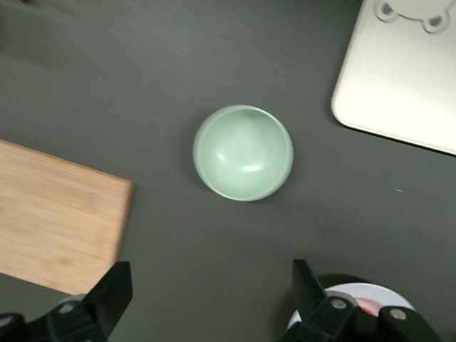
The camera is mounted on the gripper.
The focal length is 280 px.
Answer right or left: where is the plate at (350, 292) relative to the pale green bowl at (243, 152) in the photo? Format: JSON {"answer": "right"}
For grasp planning: is the width of the pale green bowl at (243, 152) less than 0.075 m? Format: JSON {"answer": false}
Regarding the picture, is the pale green bowl at (243, 152) down or up from the plate at (350, 292)? Format: JSON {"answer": "up"}
